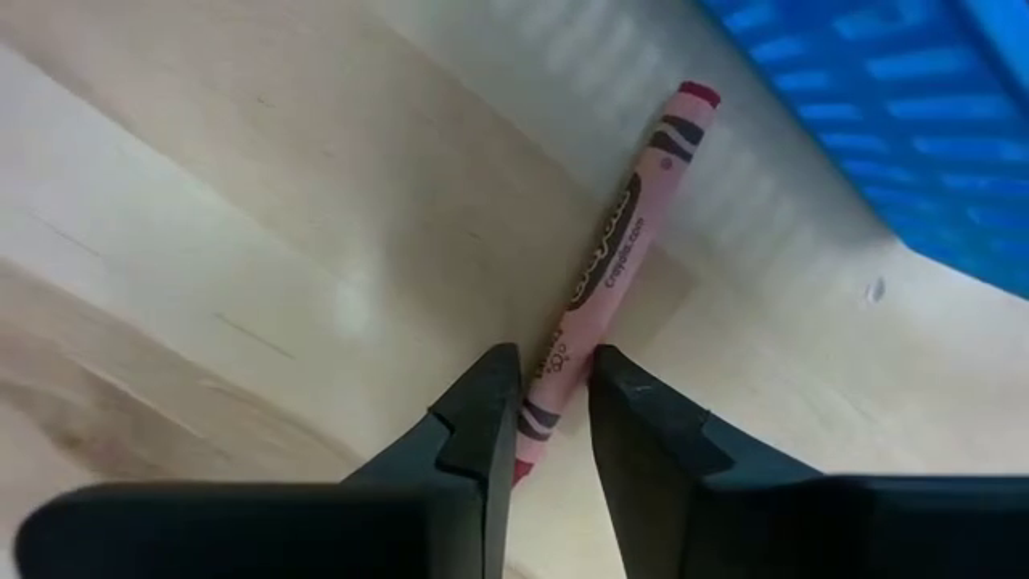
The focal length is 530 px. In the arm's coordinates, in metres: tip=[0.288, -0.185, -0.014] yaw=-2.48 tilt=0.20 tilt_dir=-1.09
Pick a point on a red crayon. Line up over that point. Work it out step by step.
Red crayon: at (610, 280)
Going straight down, the gripper lands at: (561, 374)
Offset right in the picture ≈ 0.008 m
Offset up in the picture ≈ 0.020 m
Picture right, in the arm's axes = (cos(yaw), sin(yaw)) = (cos(-2.48), sin(-2.48)) = (-0.789, -0.614)
Picture up, in the arm's axes = (-sin(yaw), cos(yaw)) = (0.614, -0.789)
Move = offset right × picture right + offset up × picture up = 0.008 × (-0.789, -0.614) + 0.020 × (0.614, -0.789) = (0.006, -0.021) m
Goal = tip + move = (0.288, -0.185) + (0.006, -0.021) = (0.294, -0.206) m
Distance to move = √(0.006² + (-0.021)²) = 0.022 m
Lined up before moving (within 0.02 m)? 0.022 ≥ 0.02, so no
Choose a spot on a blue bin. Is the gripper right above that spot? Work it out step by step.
Blue bin: at (901, 113)
Going straight down, the gripper lands at: (561, 374)
Offset right in the picture ≈ 0.043 m
Offset up in the picture ≈ 0.047 m
Picture right, in the arm's axes = (cos(yaw), sin(yaw)) = (cos(-2.48), sin(-2.48)) = (-0.789, -0.614)
Picture up, in the arm's axes = (-sin(yaw), cos(yaw)) = (0.614, -0.789)
Move = offset right × picture right + offset up × picture up = 0.043 × (-0.789, -0.614) + 0.047 × (0.614, -0.789) = (-0.005, -0.063) m
Goal = tip + move = (0.288, -0.185) + (-0.005, -0.063) = (0.283, -0.248) m
Distance to move = √((-0.005)² + (-0.063)²) = 0.063 m
Lined up (within 0.02 m)? 0.063 ≥ 0.02, so no
